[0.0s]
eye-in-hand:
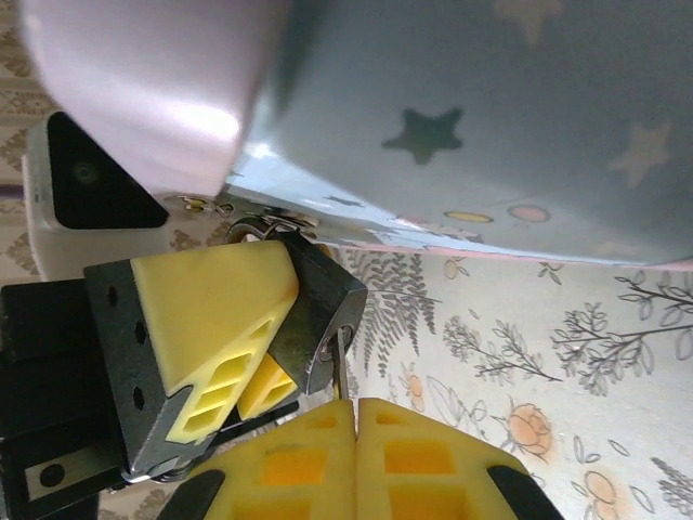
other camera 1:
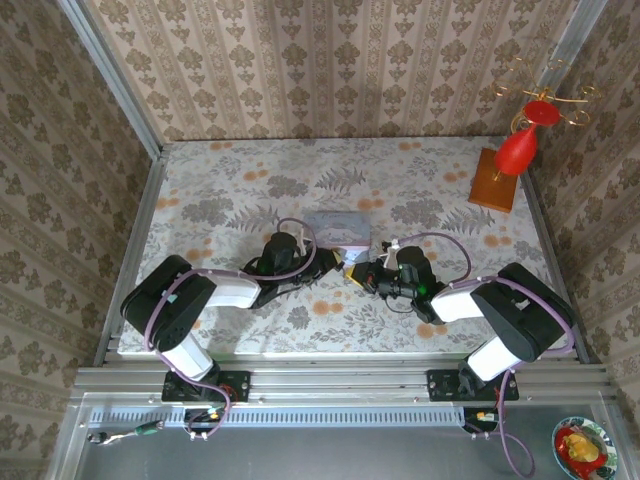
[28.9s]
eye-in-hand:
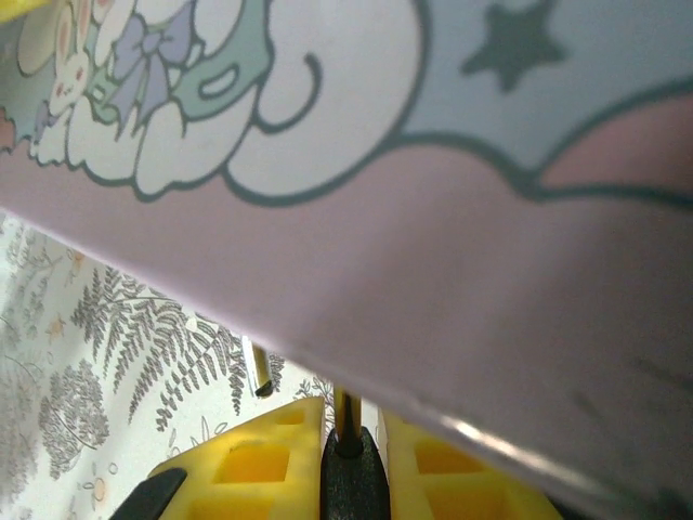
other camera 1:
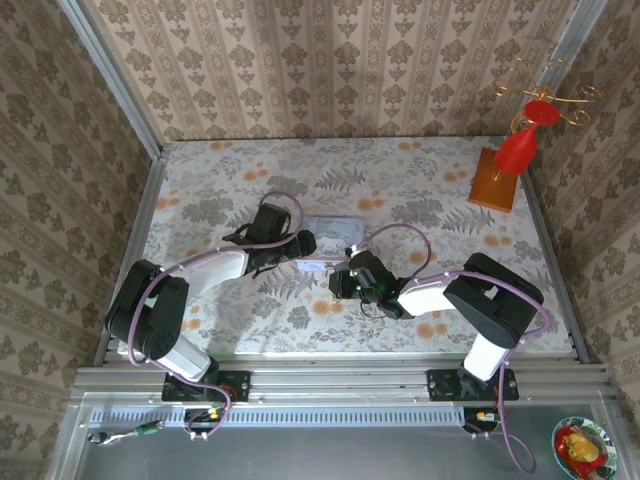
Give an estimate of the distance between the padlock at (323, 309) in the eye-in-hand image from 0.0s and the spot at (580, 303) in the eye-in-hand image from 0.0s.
7.5 centimetres

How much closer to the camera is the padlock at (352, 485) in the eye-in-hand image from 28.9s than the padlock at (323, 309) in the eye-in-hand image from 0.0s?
2.4 centimetres

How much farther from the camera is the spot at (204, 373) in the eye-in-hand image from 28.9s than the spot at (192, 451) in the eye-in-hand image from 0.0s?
2.7 centimetres

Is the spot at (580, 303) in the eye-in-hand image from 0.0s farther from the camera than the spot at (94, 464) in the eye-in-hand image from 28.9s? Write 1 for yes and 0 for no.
0

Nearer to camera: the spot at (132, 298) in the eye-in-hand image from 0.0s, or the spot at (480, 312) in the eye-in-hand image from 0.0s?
the spot at (132, 298) in the eye-in-hand image from 0.0s

